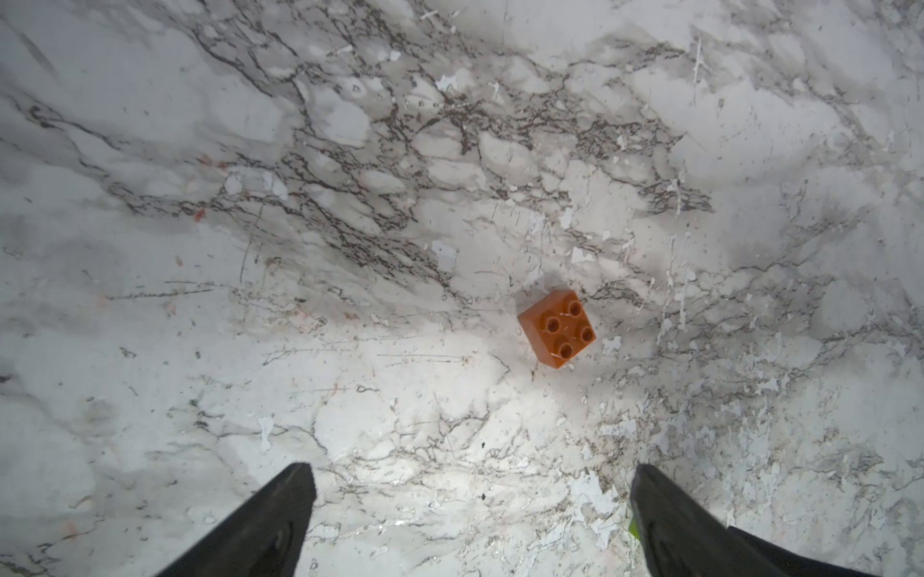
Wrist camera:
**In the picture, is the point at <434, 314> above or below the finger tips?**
In the picture, the point at <434, 314> is above the finger tips.

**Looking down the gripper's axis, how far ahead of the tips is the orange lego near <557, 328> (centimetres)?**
Approximately 8.8 cm.

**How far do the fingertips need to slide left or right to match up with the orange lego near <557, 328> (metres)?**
About 0.049 m to the right, I think.

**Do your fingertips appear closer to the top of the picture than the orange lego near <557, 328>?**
No.

